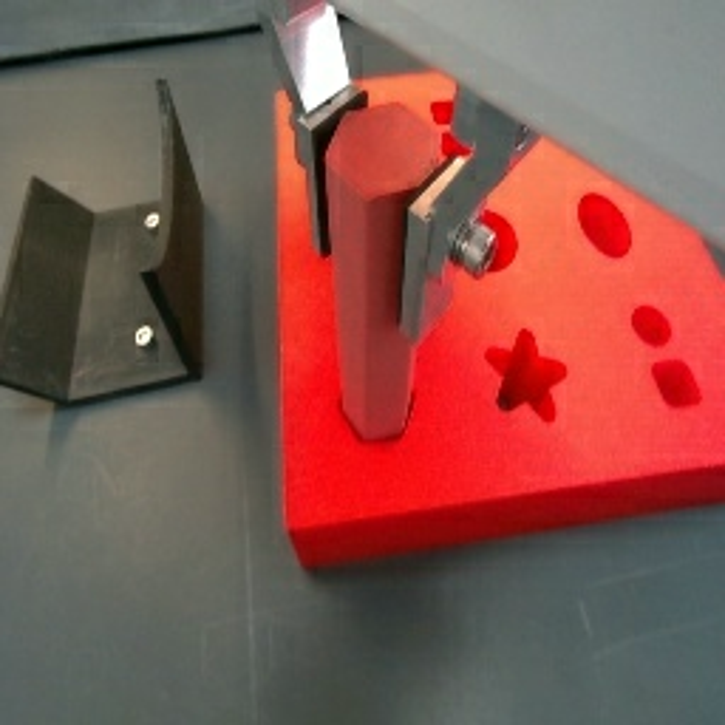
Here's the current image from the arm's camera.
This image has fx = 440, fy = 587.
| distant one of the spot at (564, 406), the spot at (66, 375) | spot at (66, 375) |
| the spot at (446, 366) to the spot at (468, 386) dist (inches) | 0.5 |
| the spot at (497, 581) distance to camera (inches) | 8.7 |
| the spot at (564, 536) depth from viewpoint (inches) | 9.1 |
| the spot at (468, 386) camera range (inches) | 8.2 |
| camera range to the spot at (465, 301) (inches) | 9.1 |
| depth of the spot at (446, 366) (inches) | 8.3 |
